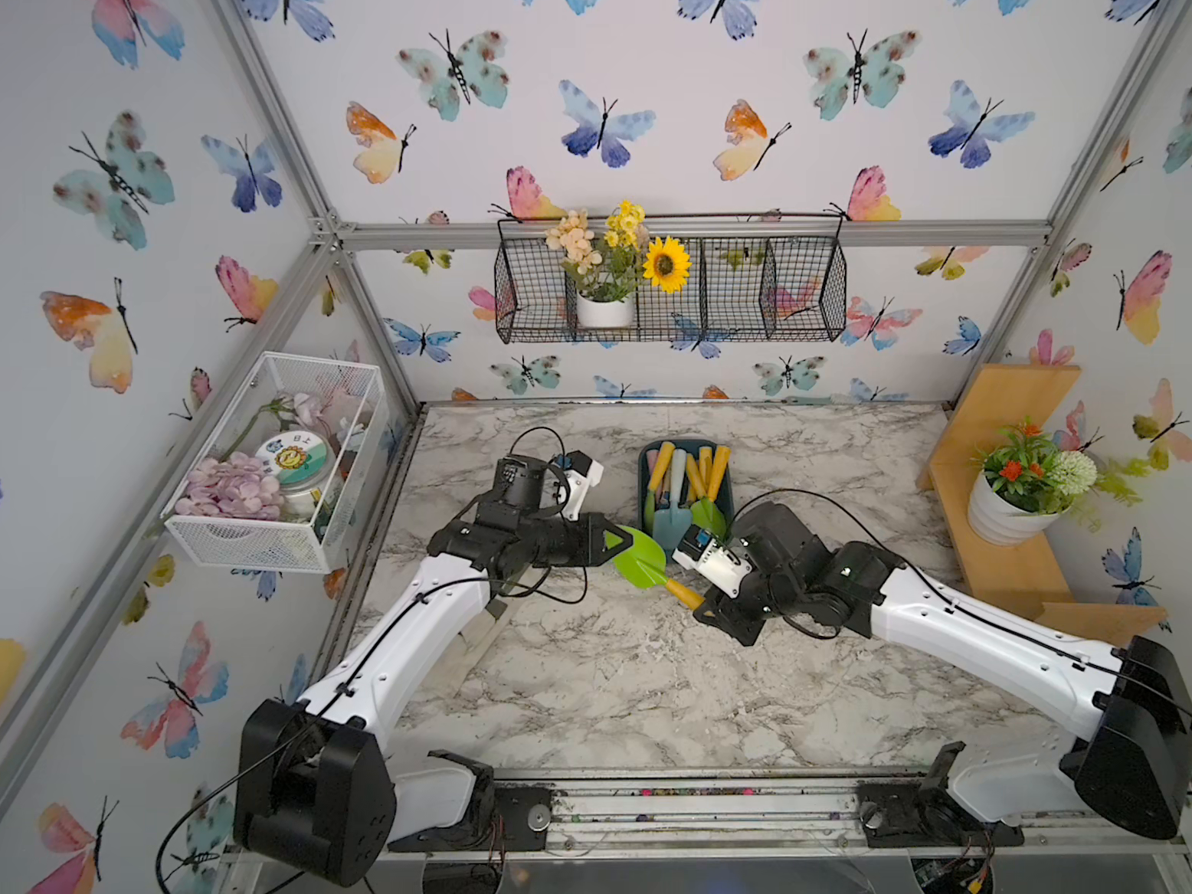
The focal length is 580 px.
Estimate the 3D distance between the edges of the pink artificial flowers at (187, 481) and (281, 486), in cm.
8.4
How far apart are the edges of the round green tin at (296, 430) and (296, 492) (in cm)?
7.7
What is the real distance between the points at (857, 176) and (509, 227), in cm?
56.3
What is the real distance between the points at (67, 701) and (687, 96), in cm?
96.8
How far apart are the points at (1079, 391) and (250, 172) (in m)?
1.267
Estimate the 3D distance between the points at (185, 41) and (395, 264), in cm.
37.1
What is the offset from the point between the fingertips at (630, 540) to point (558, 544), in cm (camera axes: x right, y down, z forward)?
-8.1, -1.0, -10.6
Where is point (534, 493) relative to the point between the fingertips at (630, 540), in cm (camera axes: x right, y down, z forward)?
-10.2, -7.2, -13.9
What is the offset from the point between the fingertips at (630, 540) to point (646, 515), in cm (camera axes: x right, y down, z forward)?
1.8, -1.6, 19.0
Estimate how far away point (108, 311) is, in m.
0.617
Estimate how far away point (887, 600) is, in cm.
52.5
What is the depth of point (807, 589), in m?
0.588
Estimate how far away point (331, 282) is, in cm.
98.6
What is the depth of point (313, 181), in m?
0.881
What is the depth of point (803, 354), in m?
1.188
